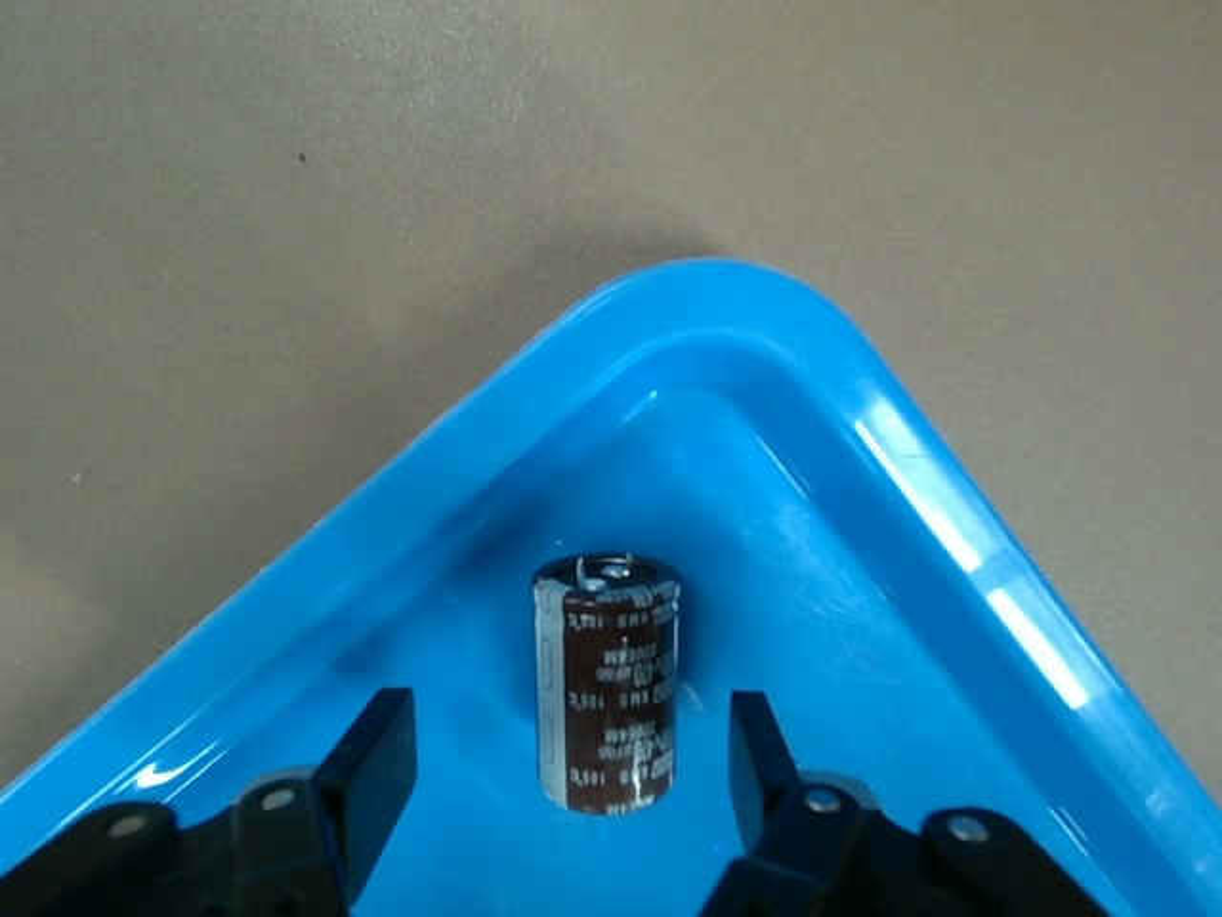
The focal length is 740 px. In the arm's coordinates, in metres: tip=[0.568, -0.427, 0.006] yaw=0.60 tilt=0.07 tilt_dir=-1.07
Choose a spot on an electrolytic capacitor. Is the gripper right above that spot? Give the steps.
Electrolytic capacitor: at (611, 682)
Spot straight below the gripper: (570, 746)
Error right in the image ≈ 0.011 m
Error up in the image ≈ 0.024 m
Image right, in the arm's axes = (cos(yaw), sin(yaw)) = (cos(0.60), sin(0.60)) = (0.825, 0.565)
Image up, in the arm's axes = (-sin(yaw), cos(yaw)) = (-0.565, 0.825)
Move = error right × image right + error up × image up = 0.011 × (0.825, 0.565) + 0.024 × (-0.565, 0.825) = (-0.004, 0.026) m
Goal = tip + move = (0.568, -0.427) + (-0.004, 0.026) = (0.564, -0.401) m
Length of the move = √((-0.004)² + 0.026²) = 0.026 m
Lined up (within 0.02 m)? 0.026 ≥ 0.02, so no
